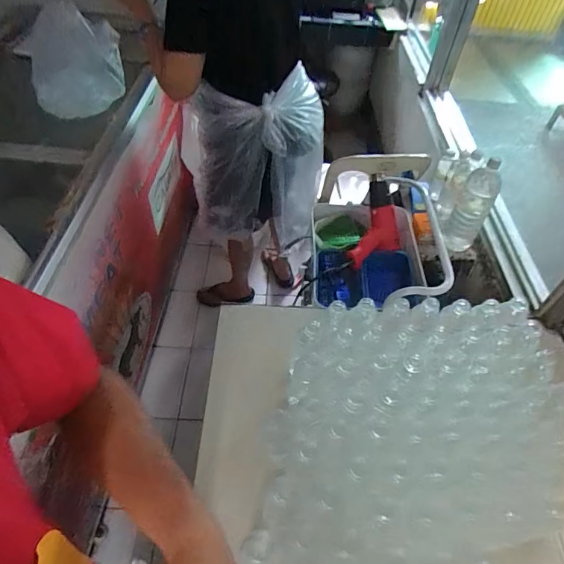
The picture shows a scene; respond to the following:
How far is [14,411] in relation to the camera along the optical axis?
1.053ft

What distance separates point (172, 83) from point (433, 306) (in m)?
0.858

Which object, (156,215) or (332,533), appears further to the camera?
(156,215)

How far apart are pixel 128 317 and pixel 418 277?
0.926 meters

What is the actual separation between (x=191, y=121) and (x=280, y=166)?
1.917ft

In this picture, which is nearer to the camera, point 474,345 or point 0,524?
point 0,524

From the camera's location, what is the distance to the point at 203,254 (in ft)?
6.924

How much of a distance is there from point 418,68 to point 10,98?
5.947 ft

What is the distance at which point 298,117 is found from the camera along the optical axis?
1274 millimetres

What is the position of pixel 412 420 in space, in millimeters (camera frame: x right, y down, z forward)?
(193, 204, 619)

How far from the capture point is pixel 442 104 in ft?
6.644

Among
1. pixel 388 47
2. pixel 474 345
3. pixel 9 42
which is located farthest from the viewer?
pixel 388 47

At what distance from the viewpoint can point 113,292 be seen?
1303 millimetres

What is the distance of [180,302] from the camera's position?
1976 mm

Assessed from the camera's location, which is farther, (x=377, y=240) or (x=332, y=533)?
(x=377, y=240)

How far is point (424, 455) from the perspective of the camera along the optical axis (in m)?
0.588

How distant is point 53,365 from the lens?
36.6 cm

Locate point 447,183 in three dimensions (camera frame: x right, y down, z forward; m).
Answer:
(0.511, -0.305, 1.294)

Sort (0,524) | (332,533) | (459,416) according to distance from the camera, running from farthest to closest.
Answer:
(459,416) → (332,533) → (0,524)

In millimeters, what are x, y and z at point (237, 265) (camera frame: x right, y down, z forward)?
(-177, -64, 1673)

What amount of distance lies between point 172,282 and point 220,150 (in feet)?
2.831

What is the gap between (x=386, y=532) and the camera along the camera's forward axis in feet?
1.719

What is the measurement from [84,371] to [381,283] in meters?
0.881
